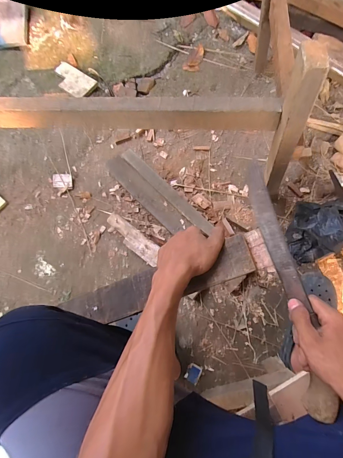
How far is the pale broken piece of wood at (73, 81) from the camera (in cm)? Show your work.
Edges: (54, 70), (91, 93)
True span ~ 16.5 cm
Span in the image = sqrt((91 - 54)**2 + (93 - 70)**2) = 44 px
Focal length ~ 260 px
Depth = focal length * true span / span in the image = 260 * 16.5 / 44 = 97.5 cm
